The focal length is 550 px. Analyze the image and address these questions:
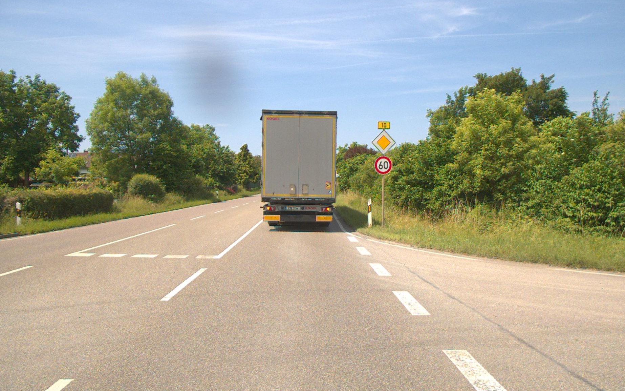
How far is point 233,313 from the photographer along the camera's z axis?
22.1 feet

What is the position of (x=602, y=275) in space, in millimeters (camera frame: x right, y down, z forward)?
(5066, 1326, 9550)

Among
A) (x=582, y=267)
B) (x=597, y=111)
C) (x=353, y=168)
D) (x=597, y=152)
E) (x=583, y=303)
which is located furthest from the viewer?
(x=353, y=168)

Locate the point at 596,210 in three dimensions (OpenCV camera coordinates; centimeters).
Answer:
(889, 44, 1709)

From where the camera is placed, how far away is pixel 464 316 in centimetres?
671

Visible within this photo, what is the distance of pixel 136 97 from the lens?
4769cm

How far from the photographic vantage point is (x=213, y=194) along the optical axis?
58.7m

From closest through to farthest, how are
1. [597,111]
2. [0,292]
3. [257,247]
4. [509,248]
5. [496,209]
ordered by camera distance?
[0,292]
[509,248]
[257,247]
[496,209]
[597,111]

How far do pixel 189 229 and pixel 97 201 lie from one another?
14.8 metres

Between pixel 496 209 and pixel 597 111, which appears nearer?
pixel 496 209

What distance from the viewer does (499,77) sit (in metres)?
62.5

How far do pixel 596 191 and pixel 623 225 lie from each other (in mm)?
1243

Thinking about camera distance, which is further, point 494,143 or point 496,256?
point 494,143

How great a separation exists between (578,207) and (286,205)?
34.3ft

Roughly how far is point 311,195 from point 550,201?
8398 mm

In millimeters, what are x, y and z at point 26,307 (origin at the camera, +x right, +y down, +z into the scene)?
(-3604, 1348, 6904)

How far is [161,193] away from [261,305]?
39.6 metres

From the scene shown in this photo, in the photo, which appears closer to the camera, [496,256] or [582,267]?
[582,267]

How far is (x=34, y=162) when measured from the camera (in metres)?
67.0

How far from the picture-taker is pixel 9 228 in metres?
17.9

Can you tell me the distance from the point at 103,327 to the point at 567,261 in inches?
346

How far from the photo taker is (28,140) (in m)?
65.6

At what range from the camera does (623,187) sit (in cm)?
1675
